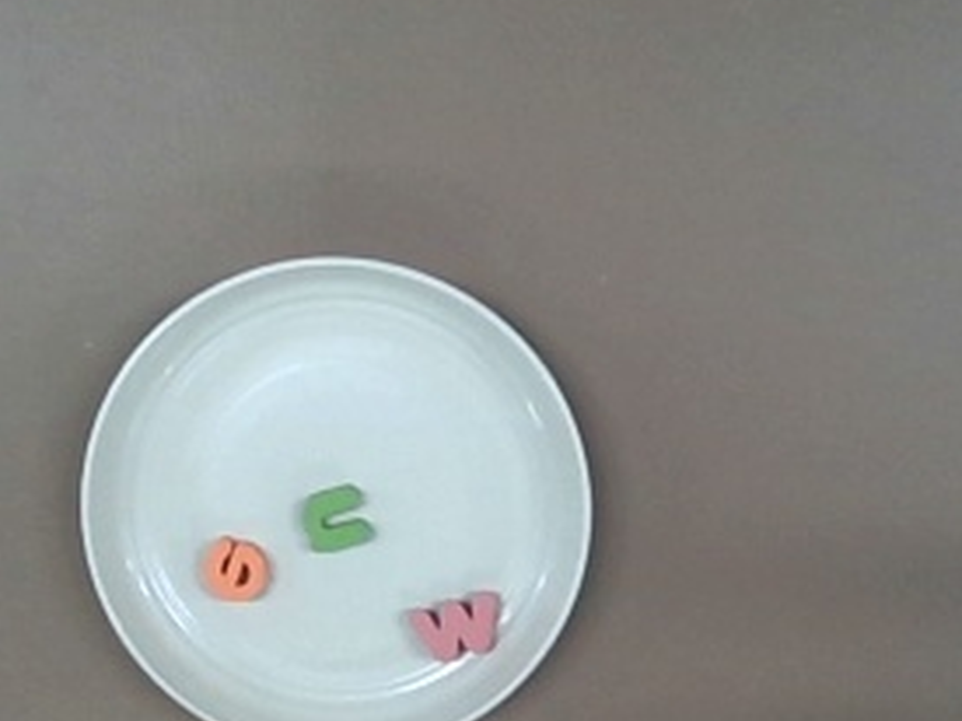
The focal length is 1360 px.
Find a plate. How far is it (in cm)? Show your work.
Location: (309, 379)
Endpoints: (82, 509), (589, 509)
Size in the image = 589 - 82 = 507 px
True size ≈ 19.8 cm
Distance from the camera = focal length × true size / size in the image = 1360 × 19.8 / 507 = 53.1 cm
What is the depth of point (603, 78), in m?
0.523
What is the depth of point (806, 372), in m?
0.542
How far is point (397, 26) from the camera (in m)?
0.520
